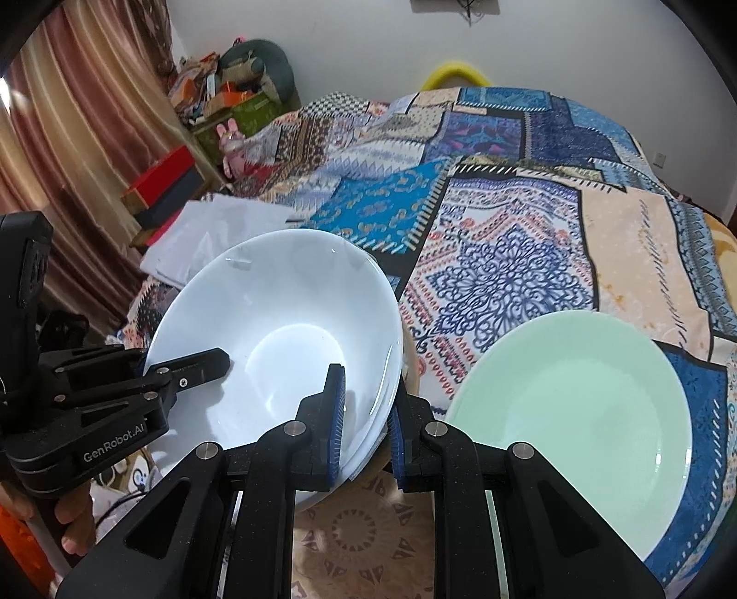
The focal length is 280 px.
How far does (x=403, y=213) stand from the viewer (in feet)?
0.962

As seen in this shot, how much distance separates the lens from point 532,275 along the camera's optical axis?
0.194m

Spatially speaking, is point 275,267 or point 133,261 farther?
point 133,261

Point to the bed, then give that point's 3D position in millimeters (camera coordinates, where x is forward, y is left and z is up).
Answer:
[507,221], at (240, -141, 81)

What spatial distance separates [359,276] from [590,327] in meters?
0.157

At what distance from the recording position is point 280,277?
0.157 metres

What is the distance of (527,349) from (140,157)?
177.6 cm

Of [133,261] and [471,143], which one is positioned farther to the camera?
[133,261]

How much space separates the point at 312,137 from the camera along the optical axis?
77.7 centimetres

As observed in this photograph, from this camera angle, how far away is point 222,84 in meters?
1.074

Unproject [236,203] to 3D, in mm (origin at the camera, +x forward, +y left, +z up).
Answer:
(612, 299, 249)

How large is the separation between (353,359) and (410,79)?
4.981ft

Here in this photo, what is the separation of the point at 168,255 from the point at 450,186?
64.2 cm

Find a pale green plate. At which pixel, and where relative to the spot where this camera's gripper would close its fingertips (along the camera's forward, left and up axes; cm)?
(576,415), offset (0.1, -13.4, -3.1)

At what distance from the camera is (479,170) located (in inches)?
12.07

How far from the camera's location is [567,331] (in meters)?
0.149

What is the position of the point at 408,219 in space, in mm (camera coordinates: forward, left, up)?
(286, -50, 92)

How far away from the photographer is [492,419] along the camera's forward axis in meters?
0.141

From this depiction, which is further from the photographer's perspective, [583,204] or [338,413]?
[583,204]
